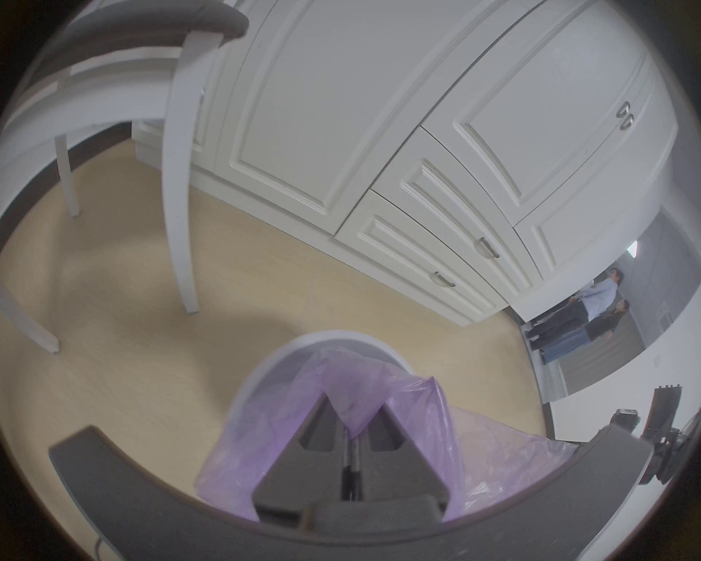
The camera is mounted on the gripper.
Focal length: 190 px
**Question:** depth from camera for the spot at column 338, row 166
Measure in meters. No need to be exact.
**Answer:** 0.40

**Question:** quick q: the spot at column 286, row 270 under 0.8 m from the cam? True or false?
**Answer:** true

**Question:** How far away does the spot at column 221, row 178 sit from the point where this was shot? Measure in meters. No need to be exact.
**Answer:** 0.44

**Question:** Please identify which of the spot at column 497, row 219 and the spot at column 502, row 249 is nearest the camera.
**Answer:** spot at column 497, row 219

